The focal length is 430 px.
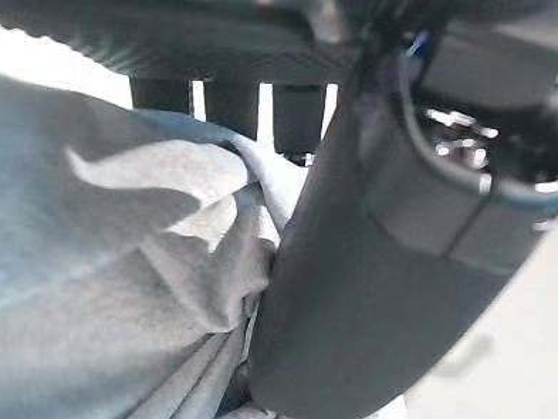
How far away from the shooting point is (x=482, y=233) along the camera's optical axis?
6.5 centimetres

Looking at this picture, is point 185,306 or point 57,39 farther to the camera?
point 185,306

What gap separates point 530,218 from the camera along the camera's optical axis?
0.063 metres

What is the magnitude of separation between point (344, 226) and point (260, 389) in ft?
0.149

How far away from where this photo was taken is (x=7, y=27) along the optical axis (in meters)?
0.067

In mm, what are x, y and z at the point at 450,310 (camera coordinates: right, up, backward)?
(31, -18, -79)

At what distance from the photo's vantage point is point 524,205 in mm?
61

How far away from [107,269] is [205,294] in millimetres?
22

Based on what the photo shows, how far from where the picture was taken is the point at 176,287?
94mm

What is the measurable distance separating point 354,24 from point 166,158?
0.046m

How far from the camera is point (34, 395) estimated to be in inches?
3.31

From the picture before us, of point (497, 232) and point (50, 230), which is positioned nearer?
point (497, 232)

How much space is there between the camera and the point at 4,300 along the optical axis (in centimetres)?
8.8

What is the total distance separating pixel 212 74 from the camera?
7.9 cm

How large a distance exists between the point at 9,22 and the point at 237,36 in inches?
1.37

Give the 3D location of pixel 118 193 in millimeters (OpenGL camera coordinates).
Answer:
(-34, 3, -92)

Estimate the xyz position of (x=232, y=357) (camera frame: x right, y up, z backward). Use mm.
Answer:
(-11, -36, -102)

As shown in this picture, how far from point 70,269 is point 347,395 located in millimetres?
64

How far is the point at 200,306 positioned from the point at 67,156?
0.046 meters

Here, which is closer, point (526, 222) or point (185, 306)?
point (526, 222)

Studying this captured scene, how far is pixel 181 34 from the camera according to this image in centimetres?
6.2
